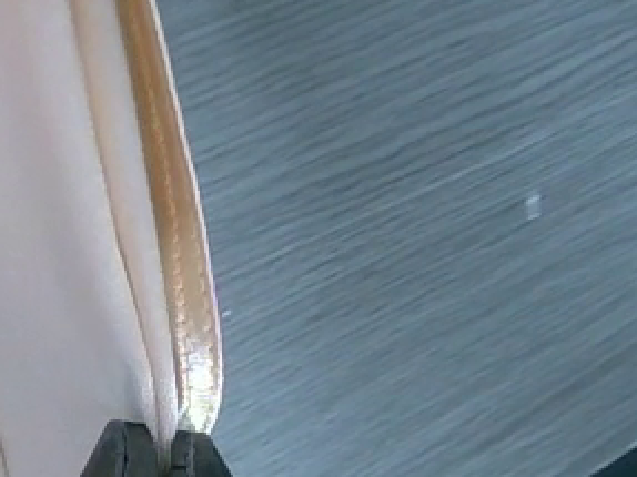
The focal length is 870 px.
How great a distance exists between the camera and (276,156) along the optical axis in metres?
0.245

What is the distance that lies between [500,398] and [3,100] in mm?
186

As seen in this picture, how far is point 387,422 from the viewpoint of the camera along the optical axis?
0.265 meters

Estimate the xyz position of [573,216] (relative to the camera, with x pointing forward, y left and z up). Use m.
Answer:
(0.301, -0.081, 0.006)

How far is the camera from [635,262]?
0.317 meters

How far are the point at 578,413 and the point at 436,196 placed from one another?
0.094 m

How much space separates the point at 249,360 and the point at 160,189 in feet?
0.332

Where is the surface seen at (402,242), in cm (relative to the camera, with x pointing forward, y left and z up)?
(26.7, -2.4, -0.2)

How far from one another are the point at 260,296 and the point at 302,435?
4.3 cm

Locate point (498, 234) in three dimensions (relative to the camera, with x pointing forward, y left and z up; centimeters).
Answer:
(28.6, -5.5, 0.1)

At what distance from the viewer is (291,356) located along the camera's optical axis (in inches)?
9.75

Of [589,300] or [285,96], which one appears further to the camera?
[589,300]

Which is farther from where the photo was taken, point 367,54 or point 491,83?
point 491,83

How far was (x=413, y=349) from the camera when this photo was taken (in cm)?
27.0

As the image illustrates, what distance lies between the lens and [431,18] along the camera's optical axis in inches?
10.69

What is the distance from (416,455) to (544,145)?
0.106m

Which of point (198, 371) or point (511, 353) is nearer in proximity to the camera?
point (198, 371)

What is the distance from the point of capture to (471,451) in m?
0.281

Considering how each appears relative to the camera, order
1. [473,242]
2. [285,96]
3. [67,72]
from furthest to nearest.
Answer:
[473,242]
[285,96]
[67,72]

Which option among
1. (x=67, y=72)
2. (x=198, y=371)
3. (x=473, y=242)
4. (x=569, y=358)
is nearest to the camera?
(x=198, y=371)

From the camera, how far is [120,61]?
0.164 m

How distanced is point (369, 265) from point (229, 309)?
0.152 ft

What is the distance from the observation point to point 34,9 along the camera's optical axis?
6.73 inches
